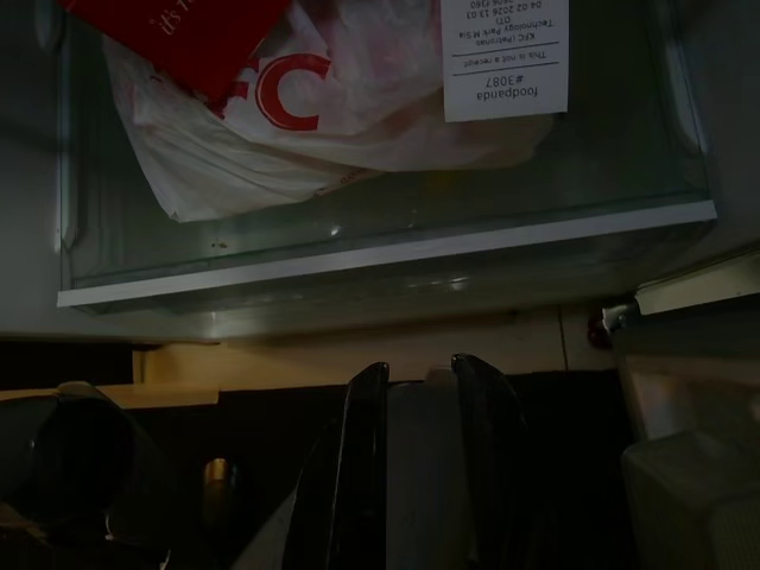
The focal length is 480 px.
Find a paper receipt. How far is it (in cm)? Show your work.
Position in the image: (504, 61)
Opposite edges: (443, 61), (568, 61)
Apparent span = 568 - 443 = 125 px
Real span ≈ 3.8 cm
Distance = focal length × real span / apparent span = 480 × 3.8 / 125 = 14.6 cm
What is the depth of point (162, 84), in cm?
17.6
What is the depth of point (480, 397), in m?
0.088
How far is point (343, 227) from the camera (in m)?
0.235
